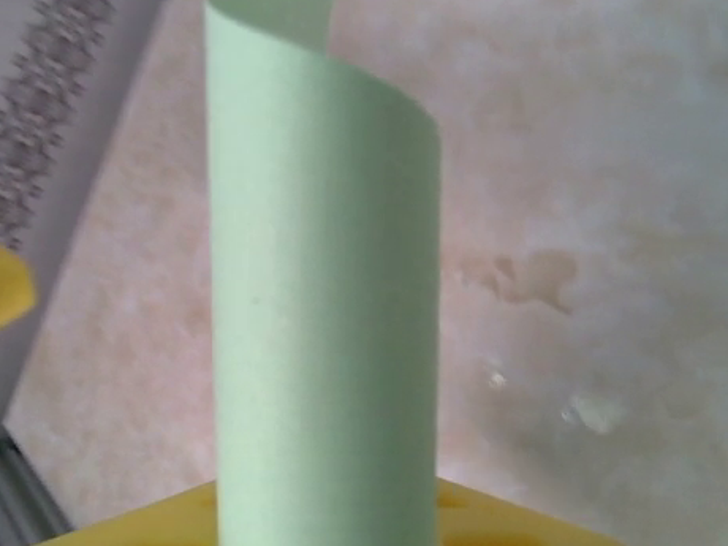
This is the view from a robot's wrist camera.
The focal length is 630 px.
**Question:** distance from camera to the surface at (49,119)? (in centimetres)
**Answer:** 61.9

**Question:** hey which is further back, the surface at (64,2) or the surface at (369,40)
**Answer:** surface at (64,2)

**Question:** Estimate depth: the surface at (523,62). (in centimetres)
**Answer:** 32.1

